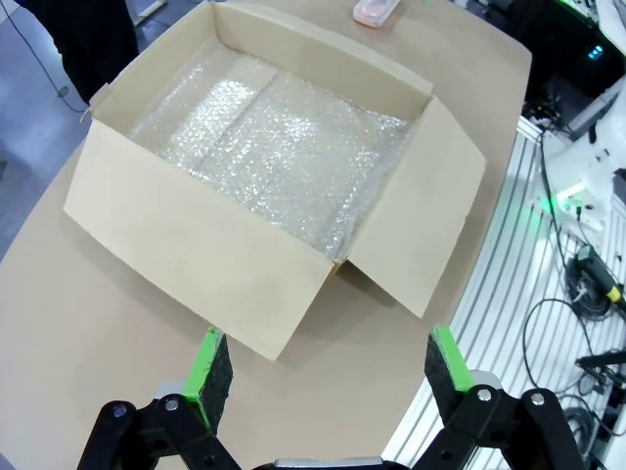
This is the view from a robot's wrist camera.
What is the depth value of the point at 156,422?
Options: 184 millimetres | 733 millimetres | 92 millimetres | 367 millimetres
92 millimetres
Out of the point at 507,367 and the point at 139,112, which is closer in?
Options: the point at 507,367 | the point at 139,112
the point at 139,112
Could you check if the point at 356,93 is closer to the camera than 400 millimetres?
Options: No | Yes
No
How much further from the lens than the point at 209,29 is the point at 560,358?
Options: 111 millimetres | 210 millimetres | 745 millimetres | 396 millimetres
111 millimetres
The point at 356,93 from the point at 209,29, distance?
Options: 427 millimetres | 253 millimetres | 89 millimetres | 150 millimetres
253 millimetres
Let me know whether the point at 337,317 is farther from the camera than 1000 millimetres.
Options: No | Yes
No
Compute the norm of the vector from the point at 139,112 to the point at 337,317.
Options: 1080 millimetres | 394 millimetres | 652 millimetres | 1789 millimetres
394 millimetres
